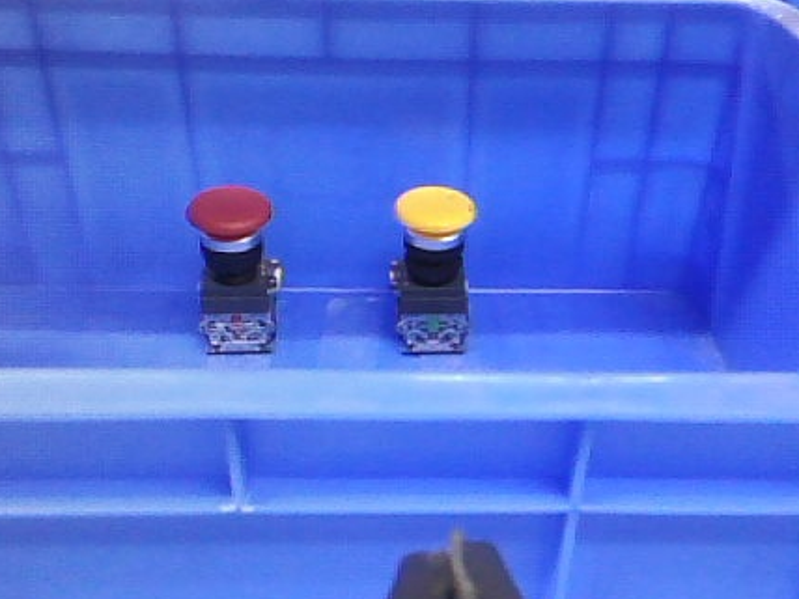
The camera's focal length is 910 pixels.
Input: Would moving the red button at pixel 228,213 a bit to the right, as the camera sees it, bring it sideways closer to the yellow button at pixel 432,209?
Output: yes
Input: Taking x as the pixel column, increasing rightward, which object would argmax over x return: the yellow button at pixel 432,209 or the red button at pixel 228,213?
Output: the yellow button
